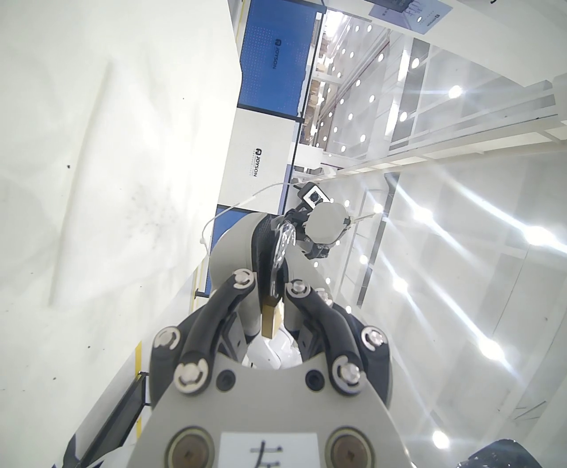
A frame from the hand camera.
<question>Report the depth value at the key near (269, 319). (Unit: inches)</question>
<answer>4.7 in</answer>
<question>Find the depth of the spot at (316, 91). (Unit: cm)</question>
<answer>658.2 cm</answer>
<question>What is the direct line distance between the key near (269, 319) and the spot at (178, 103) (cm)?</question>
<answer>29.8 cm</answer>
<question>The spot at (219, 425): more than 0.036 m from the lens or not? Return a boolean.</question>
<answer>true</answer>
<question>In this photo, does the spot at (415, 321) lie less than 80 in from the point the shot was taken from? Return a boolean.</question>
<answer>false</answer>
